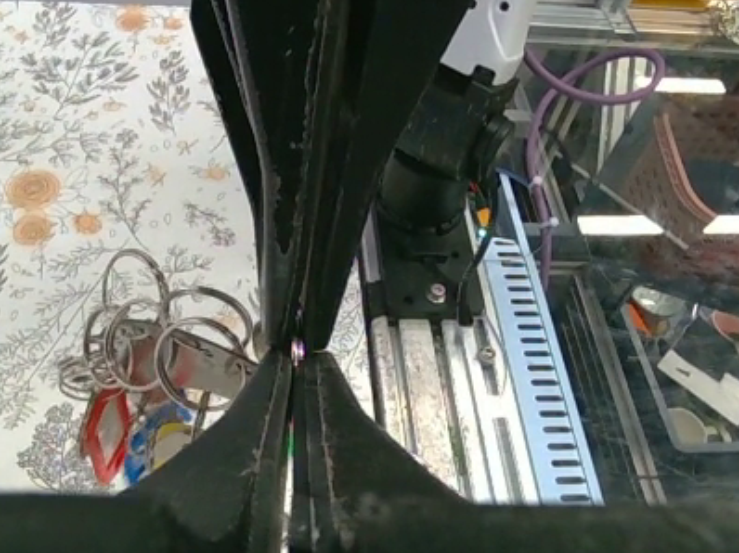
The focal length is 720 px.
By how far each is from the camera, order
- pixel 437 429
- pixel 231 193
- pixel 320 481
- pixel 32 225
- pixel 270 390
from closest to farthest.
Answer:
pixel 320 481
pixel 270 390
pixel 437 429
pixel 32 225
pixel 231 193

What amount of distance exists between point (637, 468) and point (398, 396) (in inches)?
6.15

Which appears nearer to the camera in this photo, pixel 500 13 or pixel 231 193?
pixel 500 13

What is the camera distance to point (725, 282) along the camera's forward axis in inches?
22.78

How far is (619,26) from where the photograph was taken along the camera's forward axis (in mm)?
777

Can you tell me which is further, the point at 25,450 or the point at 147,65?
the point at 147,65

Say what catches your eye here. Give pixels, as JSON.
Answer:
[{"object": "keys", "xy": [104, 437]}, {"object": "keyring", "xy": [164, 336]}]

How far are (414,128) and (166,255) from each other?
19.7cm

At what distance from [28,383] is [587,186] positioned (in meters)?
0.458

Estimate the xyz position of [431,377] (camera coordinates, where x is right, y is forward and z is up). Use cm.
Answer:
(4.0, 48.3, -6.7)

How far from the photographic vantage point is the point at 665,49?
77.5cm

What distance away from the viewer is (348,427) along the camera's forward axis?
99 millimetres

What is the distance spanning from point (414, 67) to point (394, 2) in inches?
0.44

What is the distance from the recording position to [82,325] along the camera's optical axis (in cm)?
46.3

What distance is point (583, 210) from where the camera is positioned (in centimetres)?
60.1

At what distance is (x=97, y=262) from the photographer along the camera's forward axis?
0.495 meters

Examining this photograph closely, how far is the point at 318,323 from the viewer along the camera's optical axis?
13.8 cm

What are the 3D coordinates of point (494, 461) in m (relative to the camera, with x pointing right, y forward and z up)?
(0.077, 0.454, -0.114)
